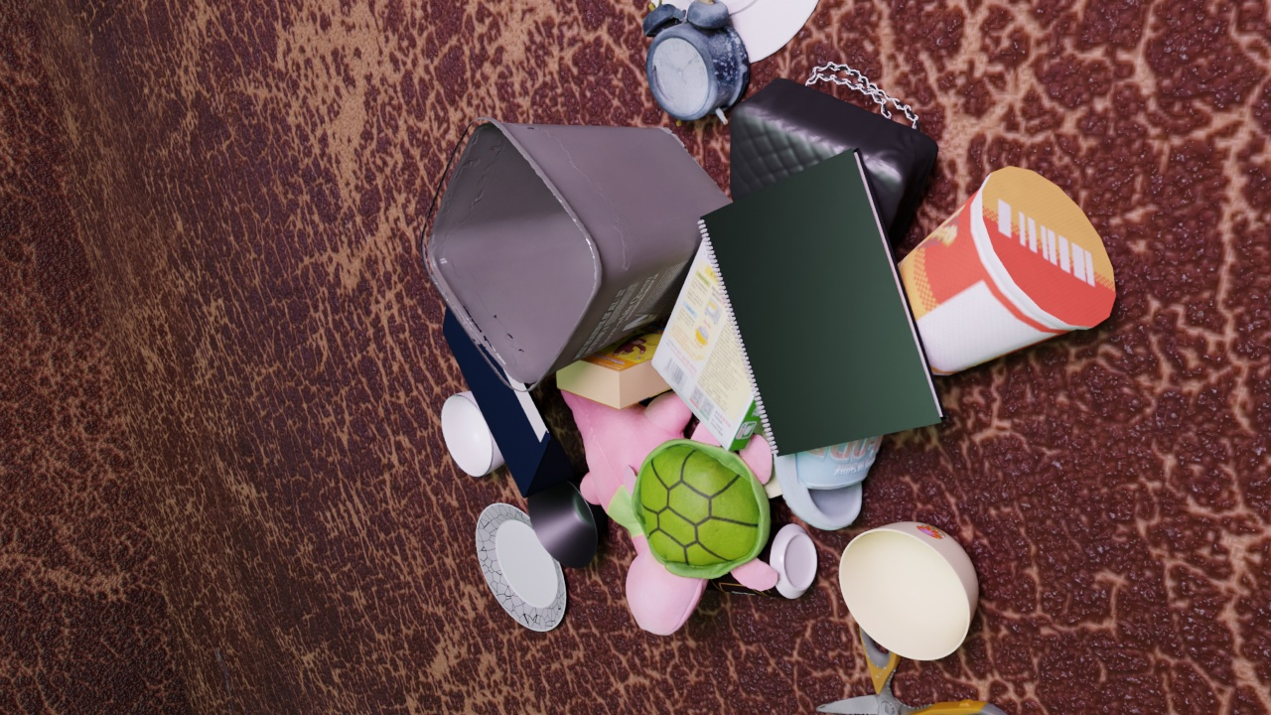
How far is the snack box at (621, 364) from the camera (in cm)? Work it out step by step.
Endpoints: (555, 382), (662, 334)
Physical size ≈ 12.0 cm
Size in pixels = sqrt((662 - 555)^2 + (382 - 334)^2) = 117 px
Focal length ≈ 910 px
Depth = focal length * physical size / size in pixels = 910 * 12.0 / 117 = 93.3 cm
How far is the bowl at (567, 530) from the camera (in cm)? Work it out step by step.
Endpoints: (548, 489), (586, 566)
Physical size ≈ 10.7 cm
Size in pixels = sqrt((586 - 548)^2 + (566 - 489)^2) = 86 px
Depth = focal length * physical size / size in pixels = 910 * 10.7 / 86 = 113.2 cm
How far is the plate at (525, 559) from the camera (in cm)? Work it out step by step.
Endpoints: (482, 510), (557, 626)
Physical size ≈ 19.2 cm
Size in pixels = sqrt((557 - 482)^2 + (626 - 510)^2) = 138 px
Depth = focal length * physical size / size in pixels = 910 * 19.2 / 138 = 126.6 cm
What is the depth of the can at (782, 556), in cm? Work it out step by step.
Endpoints: (720, 590), (802, 527)
Physical size ≈ 10.6 cm
Size in pixels = sqrt((802 - 720)^2 + (590 - 527)^2) = 103 px
Depth = focal length * physical size / size in pixels = 910 * 10.6 / 103 = 93.7 cm
